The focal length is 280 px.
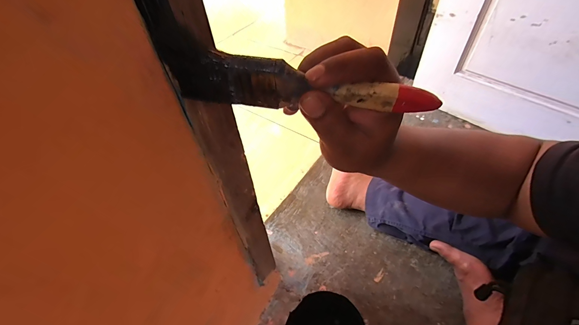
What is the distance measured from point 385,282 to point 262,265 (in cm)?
26.7

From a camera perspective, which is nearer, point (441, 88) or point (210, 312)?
point (210, 312)

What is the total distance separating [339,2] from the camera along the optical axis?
1.016 meters

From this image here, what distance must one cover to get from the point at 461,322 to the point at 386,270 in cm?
14.6

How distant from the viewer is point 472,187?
0.944 feet

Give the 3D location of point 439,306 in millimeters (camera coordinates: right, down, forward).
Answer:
(278, 267, 515)

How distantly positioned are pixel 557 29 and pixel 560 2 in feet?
0.162

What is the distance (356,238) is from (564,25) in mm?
589

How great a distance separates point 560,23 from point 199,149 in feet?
2.403

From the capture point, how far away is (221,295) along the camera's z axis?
36.3 cm

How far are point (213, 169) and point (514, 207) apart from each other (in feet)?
1.047

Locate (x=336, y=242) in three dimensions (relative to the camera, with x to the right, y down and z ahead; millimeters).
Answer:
(103, 176, 613)

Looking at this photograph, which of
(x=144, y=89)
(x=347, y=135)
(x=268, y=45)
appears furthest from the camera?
(x=268, y=45)

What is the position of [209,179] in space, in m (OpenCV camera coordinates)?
(-0.071, 0.015, 0.247)

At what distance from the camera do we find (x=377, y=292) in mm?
540

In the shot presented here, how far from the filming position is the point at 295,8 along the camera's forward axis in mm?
1082

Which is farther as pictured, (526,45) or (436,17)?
(436,17)

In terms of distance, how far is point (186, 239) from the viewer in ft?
0.818

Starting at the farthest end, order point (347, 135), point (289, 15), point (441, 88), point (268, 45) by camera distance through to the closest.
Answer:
point (268, 45) → point (289, 15) → point (441, 88) → point (347, 135)

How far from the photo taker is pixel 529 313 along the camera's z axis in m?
0.241

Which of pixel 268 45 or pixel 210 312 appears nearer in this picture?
pixel 210 312

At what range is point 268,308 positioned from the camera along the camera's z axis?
53.3cm

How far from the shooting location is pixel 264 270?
0.460m
